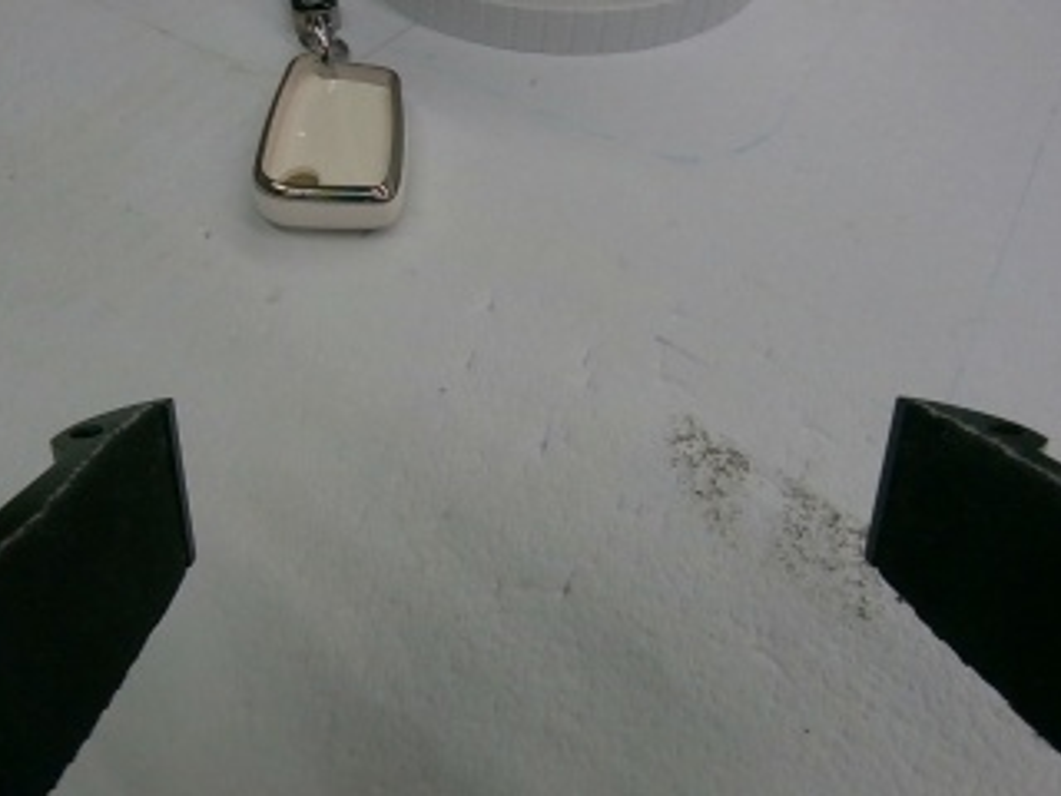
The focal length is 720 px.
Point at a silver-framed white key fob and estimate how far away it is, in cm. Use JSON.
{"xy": [329, 140], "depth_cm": 20.4}
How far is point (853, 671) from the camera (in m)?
0.135
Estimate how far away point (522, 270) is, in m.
0.191
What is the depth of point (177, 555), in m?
0.088
